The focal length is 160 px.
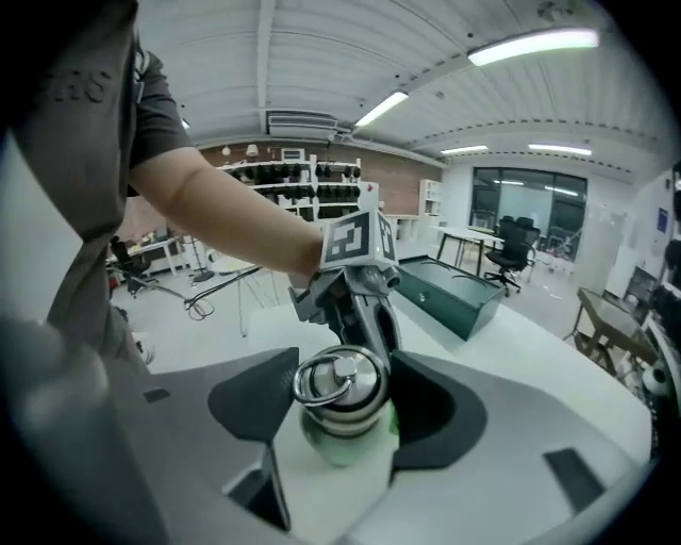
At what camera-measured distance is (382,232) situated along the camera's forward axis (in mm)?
170

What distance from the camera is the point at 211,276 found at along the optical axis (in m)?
2.486

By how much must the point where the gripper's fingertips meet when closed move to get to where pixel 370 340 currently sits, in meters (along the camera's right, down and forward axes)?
(0.031, 0.010, 0.035)

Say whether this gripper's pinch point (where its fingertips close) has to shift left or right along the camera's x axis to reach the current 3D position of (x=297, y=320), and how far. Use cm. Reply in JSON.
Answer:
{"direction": "left", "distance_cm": 9.3}

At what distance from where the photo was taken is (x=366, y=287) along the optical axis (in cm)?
17.0

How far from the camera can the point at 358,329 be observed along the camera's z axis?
15.1cm

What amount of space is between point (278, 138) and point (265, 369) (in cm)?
422.0

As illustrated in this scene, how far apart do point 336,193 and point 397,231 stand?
87.88 inches

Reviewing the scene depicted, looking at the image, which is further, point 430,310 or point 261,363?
point 430,310

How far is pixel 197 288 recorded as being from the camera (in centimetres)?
212.9

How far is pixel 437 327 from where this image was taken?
29.4 centimetres

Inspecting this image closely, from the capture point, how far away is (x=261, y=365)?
0.068 metres

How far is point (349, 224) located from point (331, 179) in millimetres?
3537

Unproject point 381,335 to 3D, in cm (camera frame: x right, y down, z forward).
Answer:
(3.7, 6.5, 15.5)

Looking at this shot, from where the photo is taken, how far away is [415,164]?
13.814 ft

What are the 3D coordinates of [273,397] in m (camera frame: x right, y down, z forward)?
(-0.038, 0.067, 0.068)

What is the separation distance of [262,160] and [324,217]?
5.727ft

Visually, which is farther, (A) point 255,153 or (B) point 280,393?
(A) point 255,153

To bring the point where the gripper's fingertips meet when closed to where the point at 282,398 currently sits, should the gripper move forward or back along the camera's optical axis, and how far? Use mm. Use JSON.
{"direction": "back", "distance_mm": 34}

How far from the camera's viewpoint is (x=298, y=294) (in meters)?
0.222

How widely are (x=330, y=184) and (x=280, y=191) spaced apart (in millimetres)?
1030

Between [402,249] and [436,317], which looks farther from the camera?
[402,249]

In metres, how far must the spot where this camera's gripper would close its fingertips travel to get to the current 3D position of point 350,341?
0.048

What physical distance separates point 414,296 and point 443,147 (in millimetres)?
5387

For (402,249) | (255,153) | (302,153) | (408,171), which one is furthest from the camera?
(408,171)

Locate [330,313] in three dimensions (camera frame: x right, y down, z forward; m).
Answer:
(-0.018, 0.051, 0.194)

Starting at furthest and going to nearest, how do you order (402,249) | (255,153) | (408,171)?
(408,171)
(402,249)
(255,153)
